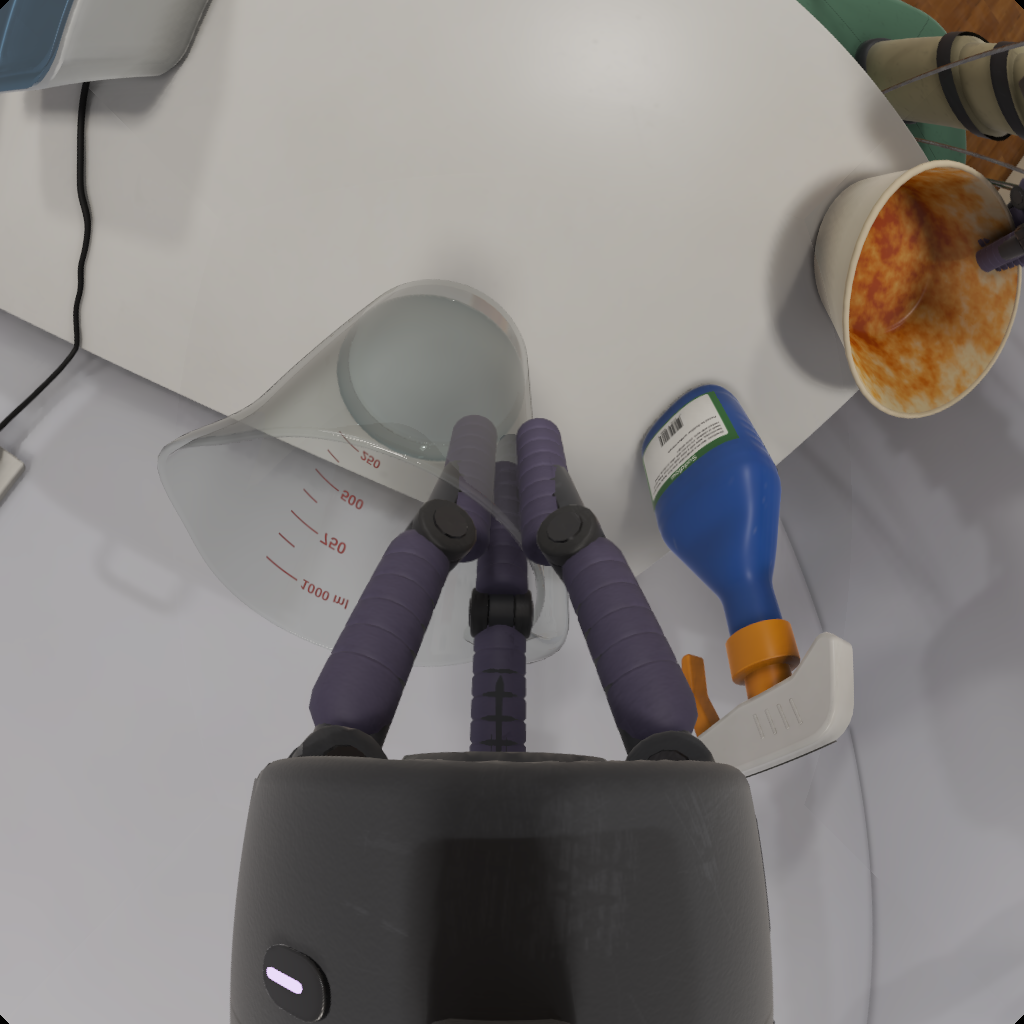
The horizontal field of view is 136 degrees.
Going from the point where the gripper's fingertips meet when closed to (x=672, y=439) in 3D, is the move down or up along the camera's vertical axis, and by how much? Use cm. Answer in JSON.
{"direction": "up", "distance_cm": 3.2}

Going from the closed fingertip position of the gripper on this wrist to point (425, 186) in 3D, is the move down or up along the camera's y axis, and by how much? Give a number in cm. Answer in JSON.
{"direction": "up", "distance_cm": 16.0}

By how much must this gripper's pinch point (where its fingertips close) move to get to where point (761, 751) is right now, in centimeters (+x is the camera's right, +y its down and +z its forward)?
(10.1, 10.8, 0.4)

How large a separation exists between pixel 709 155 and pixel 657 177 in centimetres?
3.3

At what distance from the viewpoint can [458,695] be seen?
0.997 feet

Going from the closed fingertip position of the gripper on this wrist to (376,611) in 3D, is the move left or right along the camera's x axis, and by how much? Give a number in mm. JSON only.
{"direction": "left", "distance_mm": 21}

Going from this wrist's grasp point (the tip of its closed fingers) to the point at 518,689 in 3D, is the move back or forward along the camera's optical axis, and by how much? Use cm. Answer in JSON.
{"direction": "back", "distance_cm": 2.9}

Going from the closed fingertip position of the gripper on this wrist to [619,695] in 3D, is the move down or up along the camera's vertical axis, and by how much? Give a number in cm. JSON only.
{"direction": "down", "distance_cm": 4.2}

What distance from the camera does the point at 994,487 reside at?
44.7 cm

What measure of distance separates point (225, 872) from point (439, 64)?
44.9cm

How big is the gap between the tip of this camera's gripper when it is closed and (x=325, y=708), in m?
0.09

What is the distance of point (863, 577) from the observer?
0.69 metres

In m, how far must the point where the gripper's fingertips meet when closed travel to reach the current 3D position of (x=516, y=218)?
0.16

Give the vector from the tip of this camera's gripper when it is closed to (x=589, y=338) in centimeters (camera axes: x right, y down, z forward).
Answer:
(4.9, -9.2, 11.5)

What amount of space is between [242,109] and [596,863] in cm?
32.2

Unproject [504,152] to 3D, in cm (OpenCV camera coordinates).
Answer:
(-0.4, -18.3, 16.7)

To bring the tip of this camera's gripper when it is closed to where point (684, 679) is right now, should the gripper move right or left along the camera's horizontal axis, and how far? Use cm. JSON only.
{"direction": "right", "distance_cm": 3.0}

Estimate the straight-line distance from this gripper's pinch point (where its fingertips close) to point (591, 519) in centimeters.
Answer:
4.7

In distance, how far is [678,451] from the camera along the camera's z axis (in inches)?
9.60

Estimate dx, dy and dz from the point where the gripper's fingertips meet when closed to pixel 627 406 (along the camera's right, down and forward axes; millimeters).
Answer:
(80, -58, 148)
